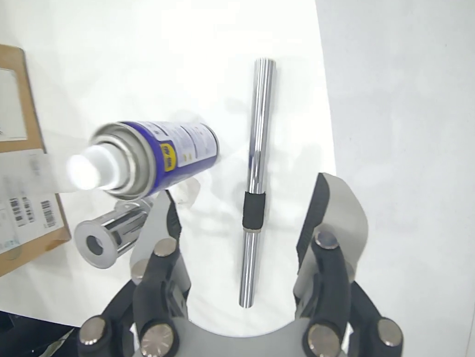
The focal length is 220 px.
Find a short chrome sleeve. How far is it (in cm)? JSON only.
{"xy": [102, 234], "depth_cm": 18.5}
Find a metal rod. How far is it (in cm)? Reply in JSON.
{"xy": [258, 138], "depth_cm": 17.8}
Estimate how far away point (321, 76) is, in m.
0.166
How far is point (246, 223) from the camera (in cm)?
19.8
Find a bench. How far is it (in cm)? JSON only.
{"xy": [146, 27], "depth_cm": 18.8}
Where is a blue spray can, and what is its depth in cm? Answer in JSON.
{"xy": [171, 153], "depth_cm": 13.2}
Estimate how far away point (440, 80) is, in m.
0.610
